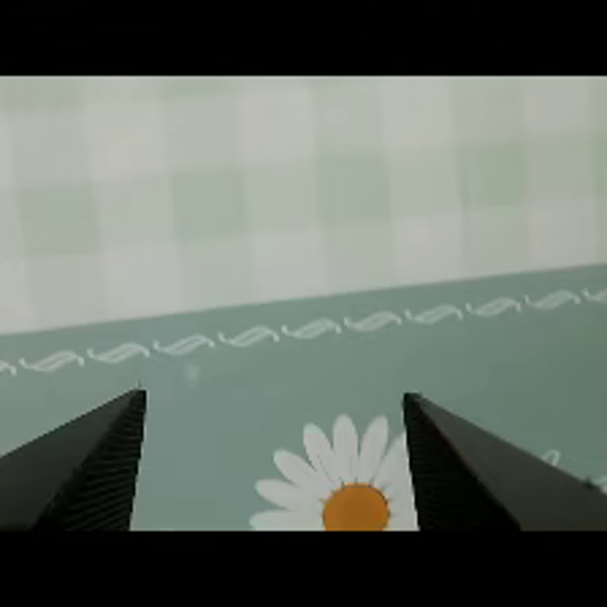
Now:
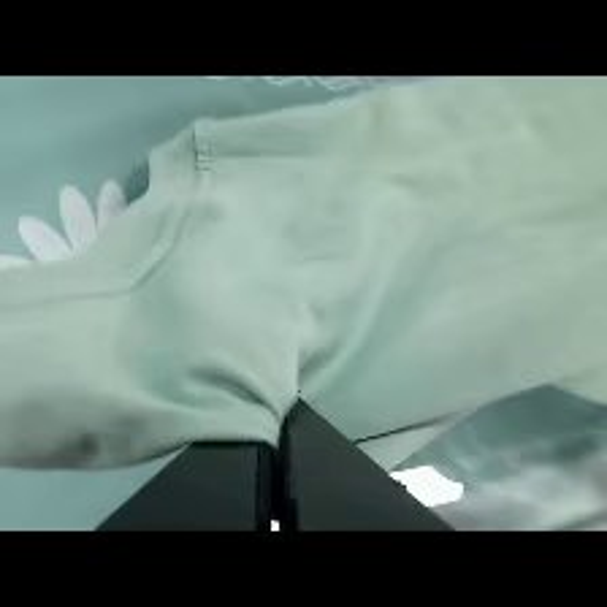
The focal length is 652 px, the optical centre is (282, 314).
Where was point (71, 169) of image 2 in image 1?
[312, 415]
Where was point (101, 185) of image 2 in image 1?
[336, 423]
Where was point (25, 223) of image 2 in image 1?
[281, 462]
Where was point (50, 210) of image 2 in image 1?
[298, 449]
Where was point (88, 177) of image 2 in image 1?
[325, 419]
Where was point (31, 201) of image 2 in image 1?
[284, 445]
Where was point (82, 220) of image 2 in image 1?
[323, 454]
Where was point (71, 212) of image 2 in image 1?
[315, 448]
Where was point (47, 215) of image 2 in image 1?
[297, 453]
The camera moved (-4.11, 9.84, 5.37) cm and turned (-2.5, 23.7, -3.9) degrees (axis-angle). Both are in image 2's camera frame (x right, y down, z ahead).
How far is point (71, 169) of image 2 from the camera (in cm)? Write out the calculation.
In image 1: (312, 415)
Lens distortion: small
Without the rotation = (312, 415) rotated by (2.5, -23.7, 3.9) degrees = (25, 384)
Shift in y = 384 − 169 = 215 px
Pixels from centre = 384 − 314 = 70 px
Depth = (focal length × move down − pixels from centre × move ahead) ÷ shift = (652 × 9.84 − 70 × 5.37) ÷ 215 = (6415.68 − 375.9) ÷ 215 = 6039.78 ÷ 215 = 28.1 cm
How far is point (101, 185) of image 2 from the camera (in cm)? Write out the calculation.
In image 1: (336, 423)
Lens distortion: small
Without the rotation = (336, 423) rotated by (2.5, -23.7, 3.9) degrees = (51, 393)
Shift in y = 393 − 185 = 208 px
Pixels from centre = 393 − 314 = 79 px
Depth = (focal length × move down − pixels from centre × move ahead) ÷ shift = (652 × 9.84 − 79 × 5.37) ÷ 208 = (6415.68 − 424.23) ÷ 208 = 5991.45 ÷ 208 = 28.8 cm
